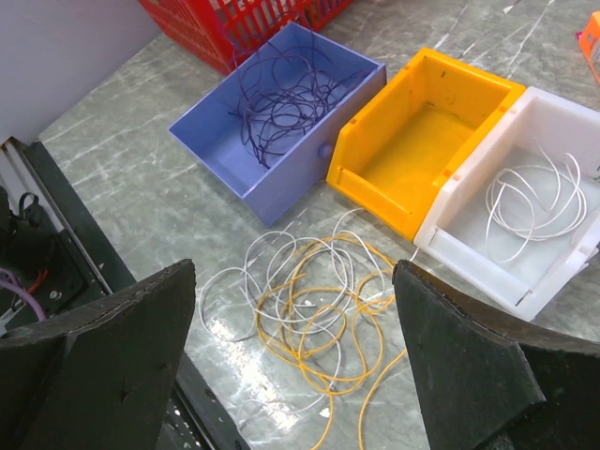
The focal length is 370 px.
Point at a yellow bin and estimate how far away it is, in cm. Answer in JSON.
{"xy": [409, 140], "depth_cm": 44.9}
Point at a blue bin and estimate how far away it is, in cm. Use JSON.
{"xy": [209, 130], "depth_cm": 50.6}
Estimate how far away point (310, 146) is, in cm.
40.9
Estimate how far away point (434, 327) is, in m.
0.102
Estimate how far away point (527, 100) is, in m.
0.343
